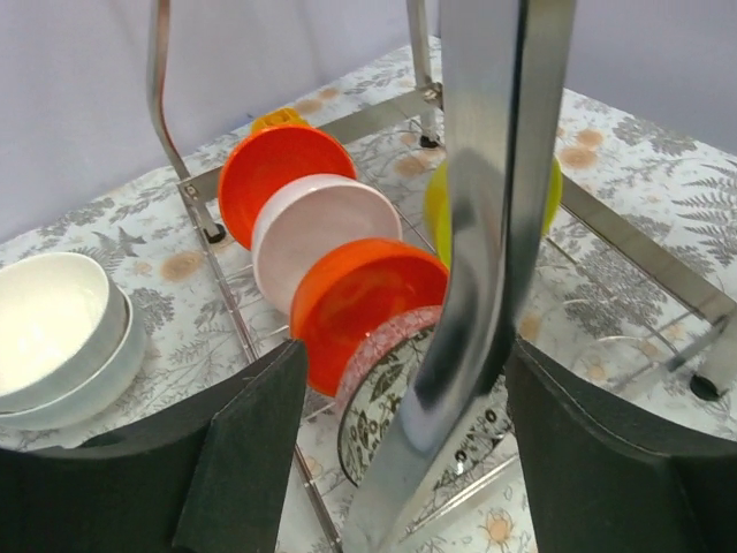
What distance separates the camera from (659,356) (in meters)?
0.355

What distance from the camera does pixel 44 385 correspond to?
326 millimetres

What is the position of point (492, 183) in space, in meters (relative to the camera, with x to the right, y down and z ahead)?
(0.022, -0.017, 0.087)

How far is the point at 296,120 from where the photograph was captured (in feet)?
1.877

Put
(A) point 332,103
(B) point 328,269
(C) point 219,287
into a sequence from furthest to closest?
(A) point 332,103 > (C) point 219,287 > (B) point 328,269

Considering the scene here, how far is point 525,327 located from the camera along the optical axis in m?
0.391

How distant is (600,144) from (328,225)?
1.188 ft

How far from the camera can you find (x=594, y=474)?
75 mm

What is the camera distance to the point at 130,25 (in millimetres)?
539

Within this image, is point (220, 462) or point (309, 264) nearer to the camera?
point (220, 462)

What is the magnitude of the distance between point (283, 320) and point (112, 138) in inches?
12.76

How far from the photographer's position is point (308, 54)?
678 mm

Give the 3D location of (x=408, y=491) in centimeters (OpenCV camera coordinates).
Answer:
(1.2, 6.4, 14.5)

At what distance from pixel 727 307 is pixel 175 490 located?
0.338 metres

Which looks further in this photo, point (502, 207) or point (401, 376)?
point (401, 376)

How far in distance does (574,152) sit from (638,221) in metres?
0.121

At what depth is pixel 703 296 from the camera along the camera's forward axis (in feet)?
1.000
